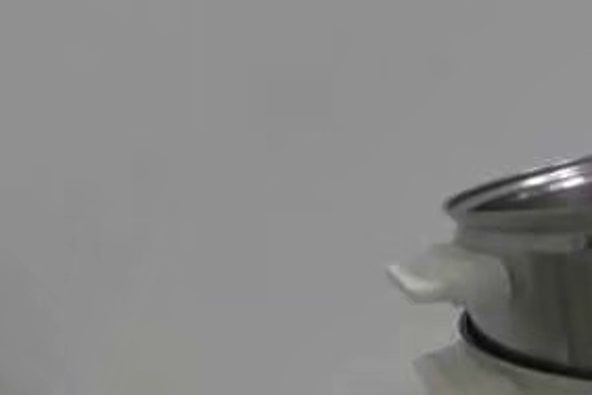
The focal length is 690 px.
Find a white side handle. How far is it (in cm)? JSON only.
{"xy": [452, 274], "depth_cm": 33.2}
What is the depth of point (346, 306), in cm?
69.5
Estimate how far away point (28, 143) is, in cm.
70.5
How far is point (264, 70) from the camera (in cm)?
67.5
